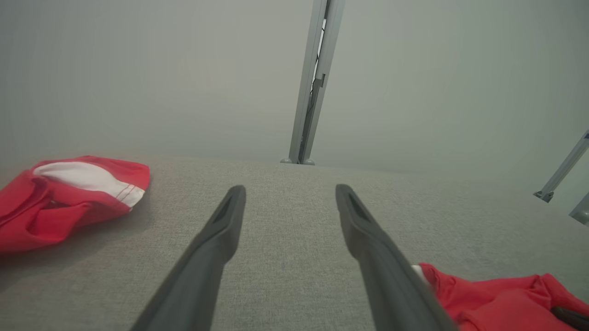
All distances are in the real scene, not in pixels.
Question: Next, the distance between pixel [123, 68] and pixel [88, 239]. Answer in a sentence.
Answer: Pixel [123, 68] and pixel [88, 239] sit about 52.1 centimetres from each other.

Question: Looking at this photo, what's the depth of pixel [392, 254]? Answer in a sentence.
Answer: The depth of pixel [392, 254] is 6.8 centimetres.

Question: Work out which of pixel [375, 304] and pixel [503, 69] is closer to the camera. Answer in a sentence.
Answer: Of pixel [375, 304] and pixel [503, 69], the camera is closer to pixel [375, 304].

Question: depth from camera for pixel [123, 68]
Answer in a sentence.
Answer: The camera is separated from pixel [123, 68] by 54.0 centimetres.

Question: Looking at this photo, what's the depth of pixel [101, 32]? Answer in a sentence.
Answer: The z-distance from the camera to pixel [101, 32] is 49.7 centimetres.

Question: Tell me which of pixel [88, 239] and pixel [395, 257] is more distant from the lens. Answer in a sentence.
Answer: Ranking pixel [88, 239] and pixel [395, 257] by depth, the farther comes out as pixel [88, 239].

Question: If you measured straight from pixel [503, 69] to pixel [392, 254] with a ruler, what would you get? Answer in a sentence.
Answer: Taking depth into account, pixel [503, 69] and pixel [392, 254] are 87.0 centimetres apart.

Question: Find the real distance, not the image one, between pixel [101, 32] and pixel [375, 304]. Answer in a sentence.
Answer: Pixel [101, 32] and pixel [375, 304] sit about 73.5 centimetres from each other.

